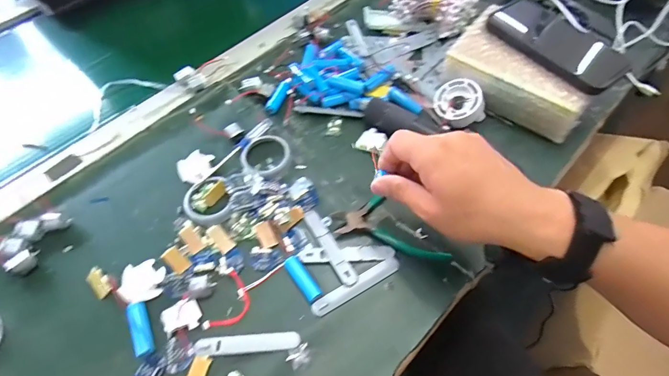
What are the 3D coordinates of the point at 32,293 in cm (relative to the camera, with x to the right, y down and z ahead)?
(-30.0, 10.5, 37.9)

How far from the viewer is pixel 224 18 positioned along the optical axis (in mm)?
832

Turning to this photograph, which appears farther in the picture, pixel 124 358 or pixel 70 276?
pixel 70 276

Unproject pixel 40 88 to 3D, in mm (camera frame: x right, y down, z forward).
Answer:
(-883, -300, 1145)

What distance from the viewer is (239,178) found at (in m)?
0.42

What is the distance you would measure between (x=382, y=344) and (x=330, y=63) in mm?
347

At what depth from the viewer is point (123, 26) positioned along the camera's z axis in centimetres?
78.2

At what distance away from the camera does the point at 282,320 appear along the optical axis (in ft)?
1.19

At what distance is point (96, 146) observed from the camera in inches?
18.12

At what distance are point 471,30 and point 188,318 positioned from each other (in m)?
0.47

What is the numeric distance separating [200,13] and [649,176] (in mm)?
975

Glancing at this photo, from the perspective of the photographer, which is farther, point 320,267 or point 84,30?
point 84,30

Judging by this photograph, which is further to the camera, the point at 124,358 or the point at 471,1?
the point at 471,1

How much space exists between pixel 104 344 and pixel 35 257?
0.13 m

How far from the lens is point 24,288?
0.38 m

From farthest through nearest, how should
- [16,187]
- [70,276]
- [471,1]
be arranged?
[471,1] > [16,187] > [70,276]

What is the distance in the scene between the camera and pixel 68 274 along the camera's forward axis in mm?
385

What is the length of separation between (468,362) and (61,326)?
1.611 ft

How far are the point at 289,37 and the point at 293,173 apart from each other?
22.5 cm

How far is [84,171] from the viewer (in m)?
0.45

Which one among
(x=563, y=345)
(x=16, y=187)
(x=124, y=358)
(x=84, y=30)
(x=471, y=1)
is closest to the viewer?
(x=124, y=358)

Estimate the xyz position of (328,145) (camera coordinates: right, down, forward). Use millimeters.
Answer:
(-8, -52, 467)

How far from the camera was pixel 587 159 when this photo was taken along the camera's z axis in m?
0.77
